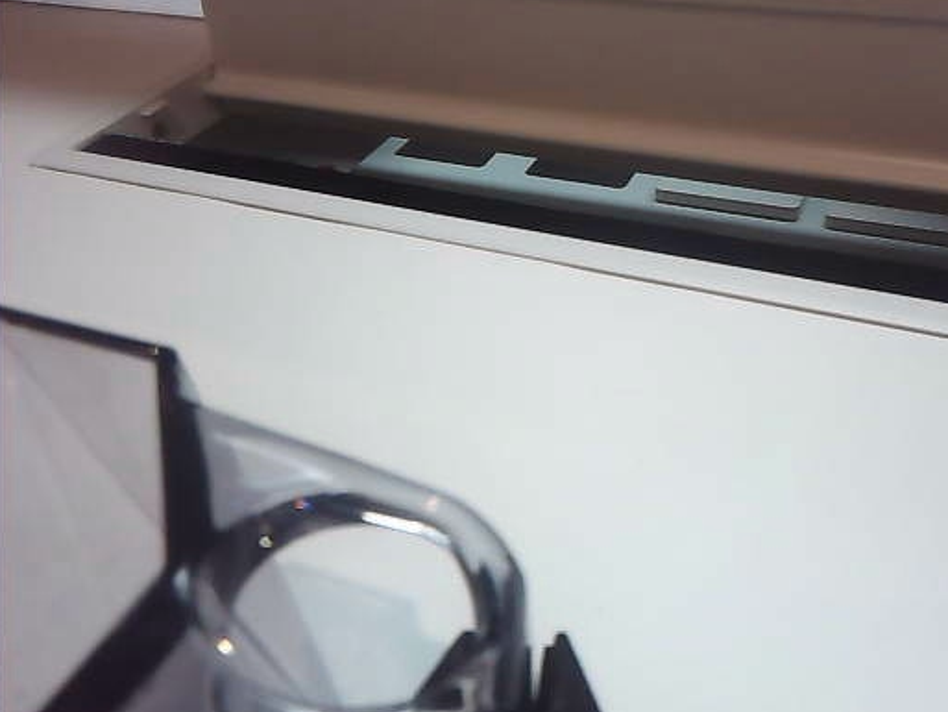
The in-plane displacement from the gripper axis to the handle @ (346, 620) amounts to 4.9cm to the left and 7.4cm down.
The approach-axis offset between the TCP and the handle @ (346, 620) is 6.7cm.
